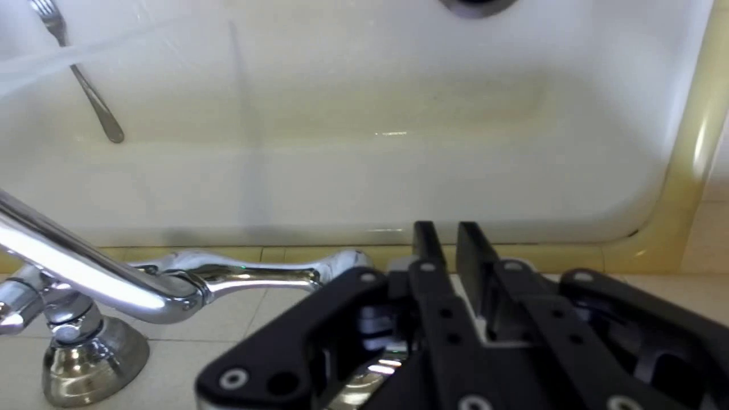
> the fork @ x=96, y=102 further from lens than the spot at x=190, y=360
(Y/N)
Y
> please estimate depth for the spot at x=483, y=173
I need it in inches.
Approximately 18 in.
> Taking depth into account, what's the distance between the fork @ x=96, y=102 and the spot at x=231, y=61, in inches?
Looks like 8 in.
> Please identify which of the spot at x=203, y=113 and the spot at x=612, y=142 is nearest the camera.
The spot at x=612, y=142 sits closer.
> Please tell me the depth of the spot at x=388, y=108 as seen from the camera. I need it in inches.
20 in, roughly.
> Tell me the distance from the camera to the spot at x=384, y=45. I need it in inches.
19 in.
